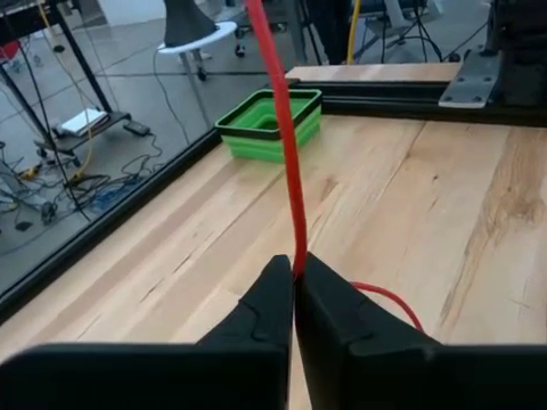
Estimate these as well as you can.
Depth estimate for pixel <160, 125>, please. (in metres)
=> 2.644 m
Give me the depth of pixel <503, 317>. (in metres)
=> 0.253 m
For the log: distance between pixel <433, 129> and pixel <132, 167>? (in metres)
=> 2.065 m
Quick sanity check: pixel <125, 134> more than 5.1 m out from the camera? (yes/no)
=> no
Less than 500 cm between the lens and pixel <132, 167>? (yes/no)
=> yes
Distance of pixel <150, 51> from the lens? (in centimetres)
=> 406.3 cm
